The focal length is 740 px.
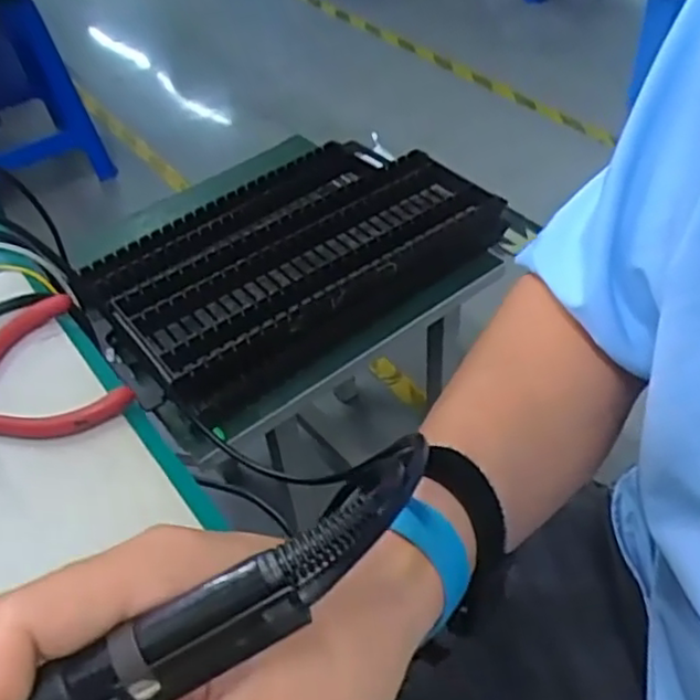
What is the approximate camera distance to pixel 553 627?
44.5cm

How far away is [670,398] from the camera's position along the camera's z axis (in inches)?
12.51

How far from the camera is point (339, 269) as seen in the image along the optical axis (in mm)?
750

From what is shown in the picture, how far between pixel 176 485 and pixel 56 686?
142 millimetres

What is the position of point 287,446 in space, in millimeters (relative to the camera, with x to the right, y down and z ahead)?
(-93, 143, 1103)

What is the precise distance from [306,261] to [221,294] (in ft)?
0.331

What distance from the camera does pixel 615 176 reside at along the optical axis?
32.4 cm

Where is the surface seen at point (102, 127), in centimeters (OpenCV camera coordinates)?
(-59.8, -53.6, 179.2)

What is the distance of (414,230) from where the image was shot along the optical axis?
2.554 feet

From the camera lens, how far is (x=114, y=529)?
0.314m

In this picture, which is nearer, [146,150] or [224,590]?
[224,590]

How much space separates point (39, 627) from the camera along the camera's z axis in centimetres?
17.9

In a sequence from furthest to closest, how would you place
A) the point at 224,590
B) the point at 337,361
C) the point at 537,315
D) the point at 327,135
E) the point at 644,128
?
the point at 327,135 > the point at 337,361 > the point at 537,315 > the point at 644,128 > the point at 224,590

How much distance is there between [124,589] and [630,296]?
0.245 m

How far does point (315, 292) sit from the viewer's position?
73.9cm

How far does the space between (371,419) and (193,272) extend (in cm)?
51.9

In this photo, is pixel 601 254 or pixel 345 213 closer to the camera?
pixel 601 254

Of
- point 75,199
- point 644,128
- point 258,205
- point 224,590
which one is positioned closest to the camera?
point 224,590

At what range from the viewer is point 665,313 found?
30.2 cm

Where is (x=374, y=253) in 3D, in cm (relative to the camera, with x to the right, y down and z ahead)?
(2.6, -9.9, 76.5)

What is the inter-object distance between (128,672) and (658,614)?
316mm

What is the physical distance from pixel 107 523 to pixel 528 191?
5.508ft

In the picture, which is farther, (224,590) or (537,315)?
(537,315)
